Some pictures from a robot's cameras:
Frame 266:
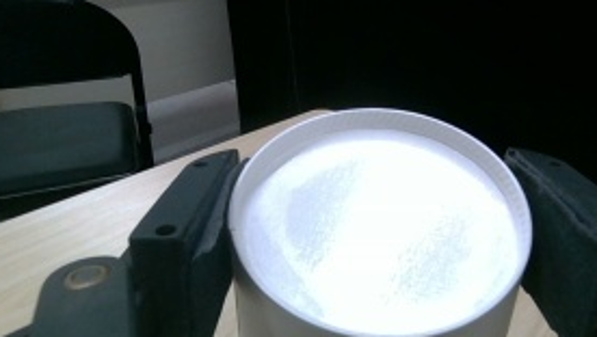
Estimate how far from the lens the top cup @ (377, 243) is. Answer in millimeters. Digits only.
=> 83
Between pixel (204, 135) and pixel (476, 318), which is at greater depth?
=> pixel (204, 135)
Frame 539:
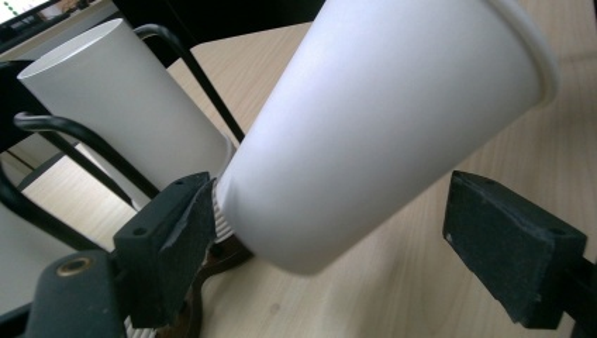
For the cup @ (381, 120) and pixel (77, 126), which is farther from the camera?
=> pixel (77, 126)
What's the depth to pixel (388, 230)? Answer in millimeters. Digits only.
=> 182
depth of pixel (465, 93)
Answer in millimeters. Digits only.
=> 79
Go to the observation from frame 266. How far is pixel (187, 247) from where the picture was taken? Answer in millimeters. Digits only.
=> 70
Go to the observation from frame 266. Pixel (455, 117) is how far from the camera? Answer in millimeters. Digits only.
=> 1170
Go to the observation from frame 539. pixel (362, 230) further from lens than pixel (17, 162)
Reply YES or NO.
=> NO
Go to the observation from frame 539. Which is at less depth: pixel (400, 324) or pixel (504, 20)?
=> pixel (504, 20)
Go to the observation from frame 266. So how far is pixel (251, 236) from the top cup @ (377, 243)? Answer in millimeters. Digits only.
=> 22
